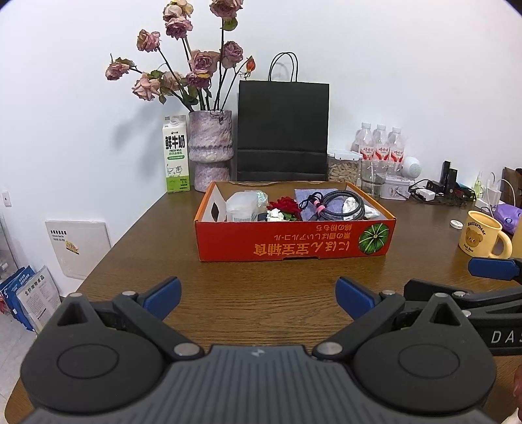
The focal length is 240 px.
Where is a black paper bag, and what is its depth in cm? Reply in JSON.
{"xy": [282, 130], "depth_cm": 64.3}
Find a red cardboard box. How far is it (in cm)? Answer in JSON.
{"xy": [294, 243], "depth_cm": 36.9}
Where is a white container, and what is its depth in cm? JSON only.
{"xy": [241, 209], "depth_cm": 39.1}
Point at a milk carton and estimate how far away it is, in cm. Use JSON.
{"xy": [176, 155], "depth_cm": 68.1}
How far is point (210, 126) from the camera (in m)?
0.62
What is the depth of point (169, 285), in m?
0.12
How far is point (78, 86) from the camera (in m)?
0.65
